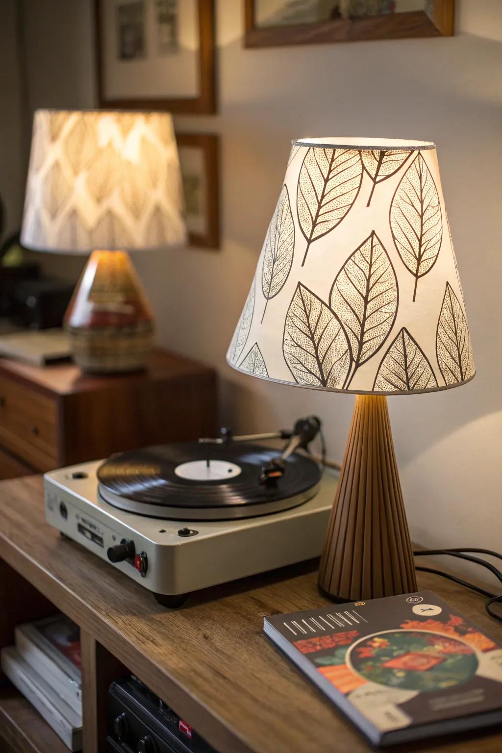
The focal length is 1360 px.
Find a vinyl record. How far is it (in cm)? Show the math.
Location: (205, 481)
Endpoints: (99, 481), (317, 481)
Apparent size = 317 - 99 = 218 px
Actual size ≈ 30.2 cm
Distance = focal length × actual size / apparent size = 1360 × 30.2 / 218 = 188.4 cm
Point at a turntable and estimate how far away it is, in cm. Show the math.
Location: (198, 509)
Endpoints: (49, 520), (333, 498)
Apparent size = √((333 - 49)² + (520 - 498)²) = 285 px
Actual size ≈ 38.7 cm
Distance = focal length × actual size / apparent size = 1360 × 38.7 / 285 = 184.7 cm
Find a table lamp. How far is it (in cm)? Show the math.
Location: (358, 326)
Endpoints: (354, 138), (365, 597)
Apparent size = √((365 - 354)² + (597 - 138)²) = 459 px
Actual size ≈ 54.2 cm
Distance = focal length × actual size / apparent size = 1360 × 54.2 / 459 = 160.6 cm
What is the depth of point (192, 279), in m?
2.543
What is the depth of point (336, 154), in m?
1.589
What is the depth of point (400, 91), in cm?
195.4
